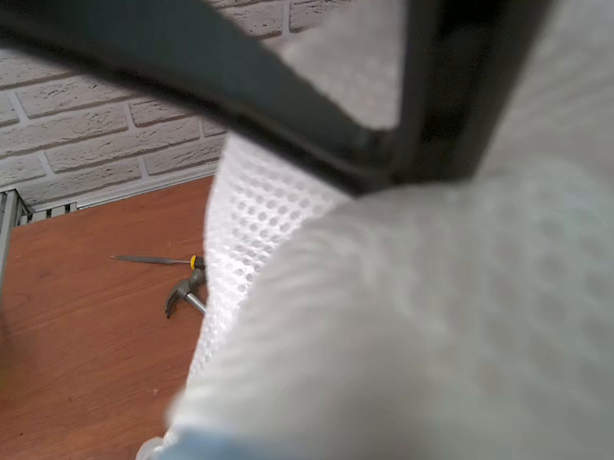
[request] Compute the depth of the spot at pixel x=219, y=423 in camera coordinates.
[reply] Roughly 6.0 centimetres.
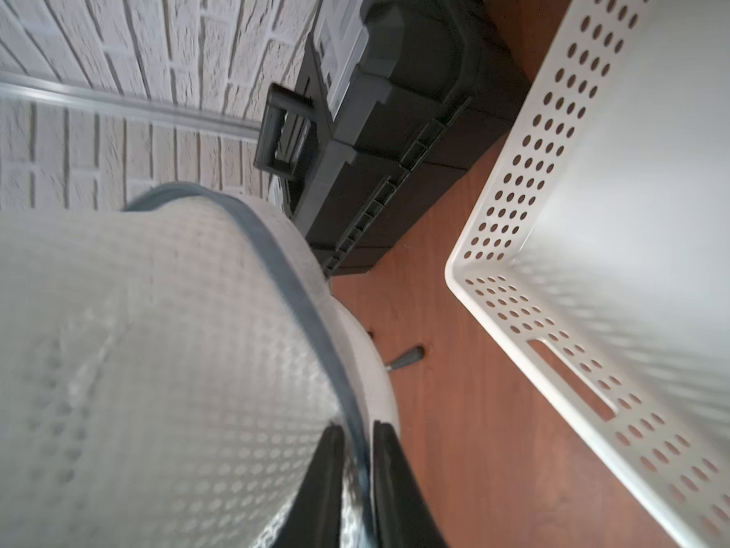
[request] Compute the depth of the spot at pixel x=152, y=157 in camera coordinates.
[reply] Roughly 67.4 centimetres.
